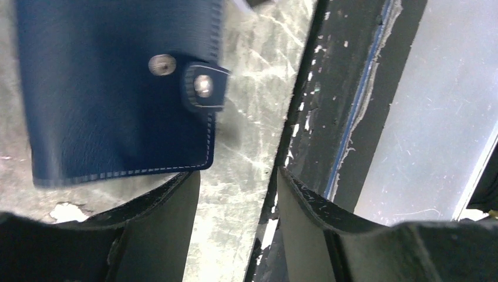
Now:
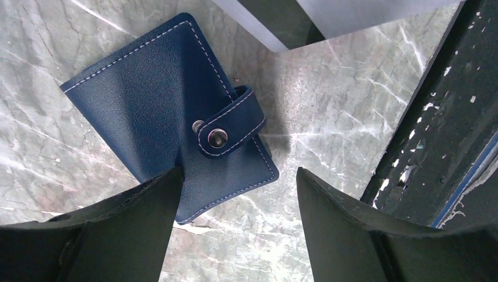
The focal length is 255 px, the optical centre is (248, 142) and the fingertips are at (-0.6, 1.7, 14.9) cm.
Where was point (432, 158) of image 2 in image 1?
[326, 100]
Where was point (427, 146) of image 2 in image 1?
[322, 88]
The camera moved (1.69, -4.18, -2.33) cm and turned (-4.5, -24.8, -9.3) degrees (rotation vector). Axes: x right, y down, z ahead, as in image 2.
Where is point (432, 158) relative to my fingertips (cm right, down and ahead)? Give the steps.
In image 1: (326, 100)
Lens distortion: small
Corrected for the turn = (326, 100) rotated by (4.5, 24.8, 9.3) degrees = (489, 92)
Shift in y = 92 - 158 = -66 px
Pixels from centre = 92 - 142 = -50 px
Depth = (focal length × move down - pixels from centre × move ahead) / shift = (255 × (-4.18) - (-50) × (-2.33)) / (-66) = (-1065.9 - 116.5) / (-66) = -1182.4 / (-66) = 17.9 cm
Right of the camera ≈ 13.1 cm
Down from the camera ≈ 1.1 cm
Offset = (right, down, depth) - fingertips = (13.1, 1.1, 17.9) - (-0.6, 1.7, 14.9) = (13.7, -0.6, 3.0) cm
Is that point where the fingertips would close? no
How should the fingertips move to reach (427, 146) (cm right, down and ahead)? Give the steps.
In image 1: (322, 88)
Lens distortion: small
Corrected for the turn = (322, 88) rotated by (4.5, 24.8, 9.3) degrees = (486, 75)
Shift in y = 75 - 146 = -71 px
Pixels from centre = 75 - 142 = -67 px
Depth = (focal length × move down - pixels from centre × move ahead) / shift = (255 × (-4.18) - (-67) × (-2.33)) / (-71) = (-1065.9 - 156.11) / (-71) = -1222.01 / (-71) = 17.2 cm
Right of the camera ≈ 12.3 cm
Down from the camera ≈ 0.3 cm
Offset = (right, down, depth) - fingertips = (12.3, 0.3, 17.2) - (-0.6, 1.7, 14.9) = (12.9, -1.4, 2.3) cm
Is that point where the fingertips would close? no
